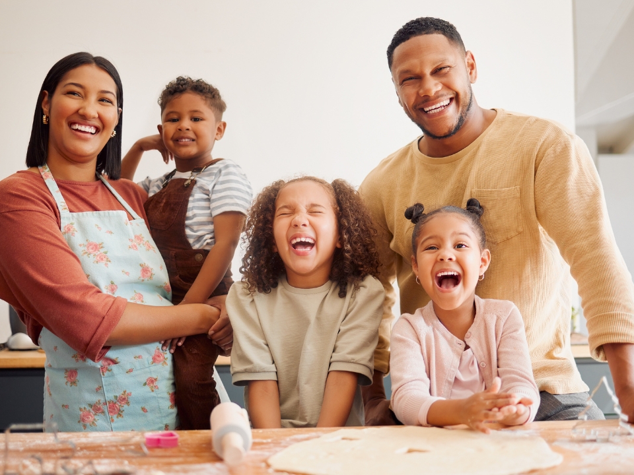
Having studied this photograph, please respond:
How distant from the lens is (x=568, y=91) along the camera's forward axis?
294 centimetres

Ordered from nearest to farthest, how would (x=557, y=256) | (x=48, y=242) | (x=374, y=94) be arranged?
(x=48, y=242) → (x=557, y=256) → (x=374, y=94)

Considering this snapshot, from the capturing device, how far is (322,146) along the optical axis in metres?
2.87

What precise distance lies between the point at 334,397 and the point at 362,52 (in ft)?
6.80

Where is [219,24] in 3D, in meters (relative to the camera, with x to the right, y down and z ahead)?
(-0.45, -0.98, 2.88)

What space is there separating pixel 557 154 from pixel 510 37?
1.81 m

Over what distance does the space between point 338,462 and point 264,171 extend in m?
2.13

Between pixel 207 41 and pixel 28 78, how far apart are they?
2.67 ft

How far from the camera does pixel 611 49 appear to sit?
13.1 feet

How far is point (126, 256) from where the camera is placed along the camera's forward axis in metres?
1.29

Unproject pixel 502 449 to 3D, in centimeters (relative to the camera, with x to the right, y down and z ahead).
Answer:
(25, 29, 86)

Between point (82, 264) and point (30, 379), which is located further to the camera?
point (30, 379)

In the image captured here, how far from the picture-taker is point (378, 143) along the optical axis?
114 inches

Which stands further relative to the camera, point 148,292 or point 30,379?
point 30,379

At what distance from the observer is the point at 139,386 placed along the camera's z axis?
124cm

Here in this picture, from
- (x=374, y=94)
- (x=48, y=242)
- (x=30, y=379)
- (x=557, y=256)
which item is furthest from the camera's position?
(x=374, y=94)

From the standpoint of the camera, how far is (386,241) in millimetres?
1548

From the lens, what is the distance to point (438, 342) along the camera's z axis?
120 cm

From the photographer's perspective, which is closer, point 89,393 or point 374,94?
point 89,393

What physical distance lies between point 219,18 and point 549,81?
5.11 feet

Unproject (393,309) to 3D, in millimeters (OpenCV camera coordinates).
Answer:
(334, 311, 2725)

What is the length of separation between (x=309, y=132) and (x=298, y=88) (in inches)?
8.5

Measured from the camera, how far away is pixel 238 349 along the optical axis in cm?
128
